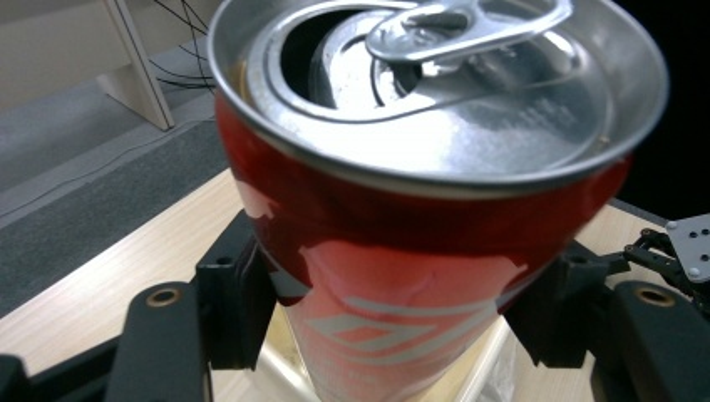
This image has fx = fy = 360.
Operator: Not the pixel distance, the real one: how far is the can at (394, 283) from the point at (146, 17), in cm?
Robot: I'd say 173.1 centimetres.
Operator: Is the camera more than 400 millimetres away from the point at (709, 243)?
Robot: No.
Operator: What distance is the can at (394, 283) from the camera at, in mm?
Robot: It's 59 millimetres away.
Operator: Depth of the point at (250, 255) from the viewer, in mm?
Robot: About 79 millimetres.
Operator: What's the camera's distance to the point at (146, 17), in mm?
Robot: Looks like 1400 millimetres.
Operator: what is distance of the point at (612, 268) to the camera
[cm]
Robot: The point at (612, 268) sits about 36.0 centimetres away.
